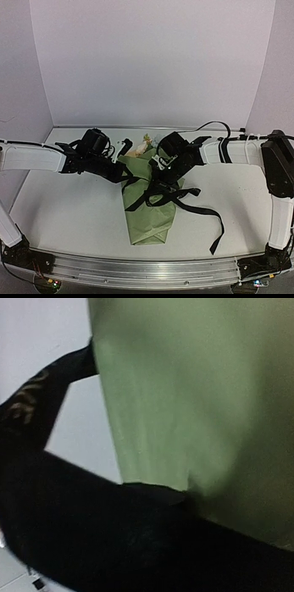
In terms of distance to the camera, between pixel (169, 480) and pixel (98, 437) the larger belongs to pixel (98, 437).
Pixel (17, 478) appears at a camera distance of 7.0 cm.
Looking at pixel (16, 495) and pixel (105, 449), the camera sits closer to pixel (16, 495).
Measured from the camera, the closer of pixel (163, 462) and pixel (57, 439) is pixel (163, 462).
